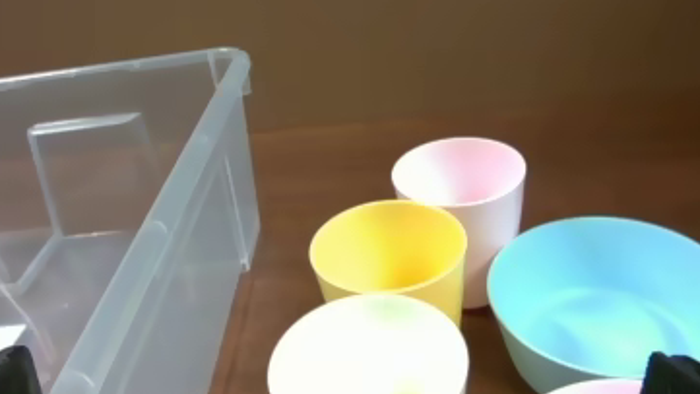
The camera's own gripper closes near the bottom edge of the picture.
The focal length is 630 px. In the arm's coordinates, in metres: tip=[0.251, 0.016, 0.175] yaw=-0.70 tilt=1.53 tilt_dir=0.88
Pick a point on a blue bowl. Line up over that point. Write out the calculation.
Blue bowl: at (609, 290)
Going straight down, the gripper lands: below the image
Offset right in the image ~ 0.120 m
Offset up in the image ~ 0.219 m
Image right, in the arm's axes = (cos(yaw), sin(yaw)) = (cos(-0.70), sin(-0.70)) = (0.765, -0.644)
Image up, in the arm's axes = (-sin(yaw), cos(yaw)) = (0.644, 0.765)
Move = offset right * image right + offset up * image up = 0.120 * (0.765, -0.644) + 0.219 * (0.644, 0.765) = (0.233, 0.090) m
Goal = tip + move = (0.251, 0.016) + (0.233, 0.090) = (0.484, 0.106) m
Length of the move = sqrt(0.233**2 + 0.090**2) = 0.250 m
Lined up before moving (within 0.02 m)? 0.250 >= 0.02, so no
